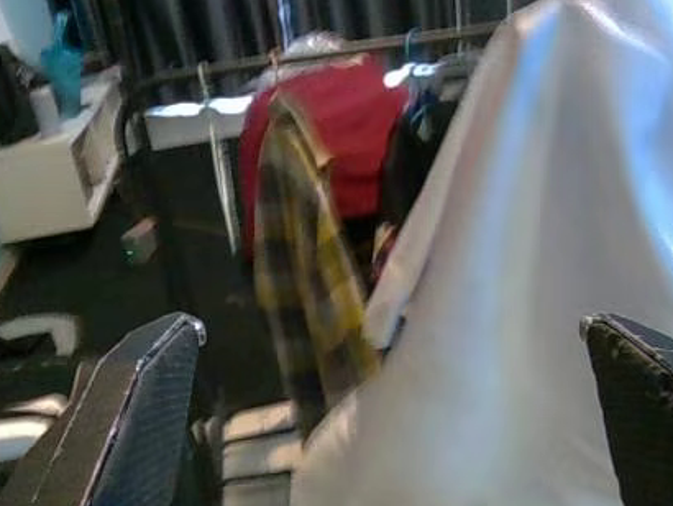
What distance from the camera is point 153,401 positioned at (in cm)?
8.5

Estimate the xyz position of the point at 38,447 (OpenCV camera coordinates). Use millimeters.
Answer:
(-34, 22, 75)

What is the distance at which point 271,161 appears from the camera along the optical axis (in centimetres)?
101.4

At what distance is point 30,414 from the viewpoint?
59.5 cm

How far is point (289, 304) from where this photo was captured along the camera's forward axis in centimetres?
110.4

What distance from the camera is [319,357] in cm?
103.6

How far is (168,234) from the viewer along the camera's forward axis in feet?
3.043

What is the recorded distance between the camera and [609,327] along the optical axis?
0.338 feet

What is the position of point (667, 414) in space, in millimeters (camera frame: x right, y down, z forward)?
(42, 21, 85)

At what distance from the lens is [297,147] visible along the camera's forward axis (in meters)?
0.945

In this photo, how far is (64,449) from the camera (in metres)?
0.074

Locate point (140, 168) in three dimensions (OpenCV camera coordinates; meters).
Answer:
(-0.270, -0.117, 0.909)
